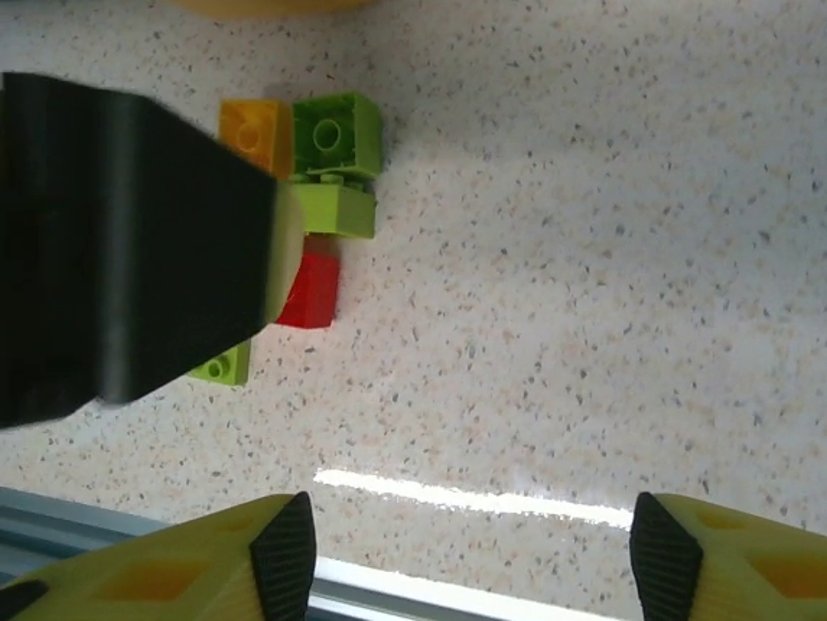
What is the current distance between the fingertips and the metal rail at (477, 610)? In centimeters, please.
17.5 cm
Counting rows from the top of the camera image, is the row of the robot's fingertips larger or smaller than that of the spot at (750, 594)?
smaller
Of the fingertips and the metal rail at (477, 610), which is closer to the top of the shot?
the fingertips
